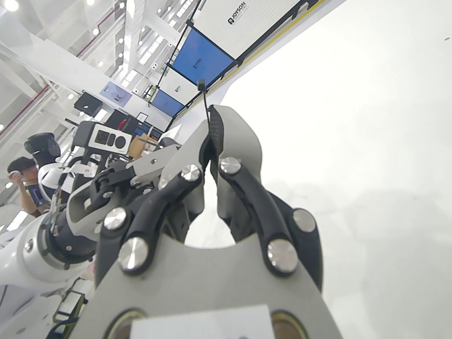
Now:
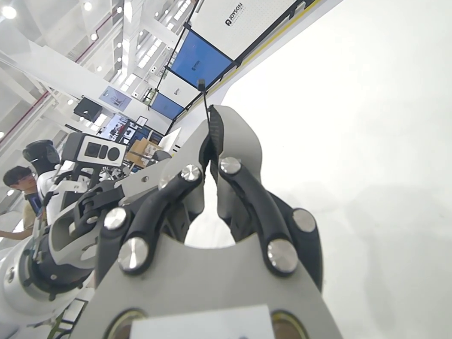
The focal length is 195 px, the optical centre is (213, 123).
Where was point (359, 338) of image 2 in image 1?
[344, 309]
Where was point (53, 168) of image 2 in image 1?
[54, 161]
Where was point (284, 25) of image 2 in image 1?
[286, 25]
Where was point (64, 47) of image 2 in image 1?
[65, 41]
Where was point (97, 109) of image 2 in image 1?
[97, 104]
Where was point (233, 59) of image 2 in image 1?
[234, 58]
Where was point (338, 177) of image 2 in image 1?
[331, 169]
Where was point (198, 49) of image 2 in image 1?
[200, 47]
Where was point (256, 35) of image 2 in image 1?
[258, 34]
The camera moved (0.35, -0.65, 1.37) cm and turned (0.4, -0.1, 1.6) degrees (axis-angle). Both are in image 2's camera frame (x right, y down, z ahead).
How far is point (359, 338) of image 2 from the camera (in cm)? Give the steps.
Match in image 1: (344, 309)
Lens distortion: too large to triangulate
Depth ≈ 12.2 cm
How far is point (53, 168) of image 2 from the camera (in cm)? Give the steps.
Match in image 1: (54, 161)
Lens distortion: too large to triangulate
Depth ≈ 152.5 cm
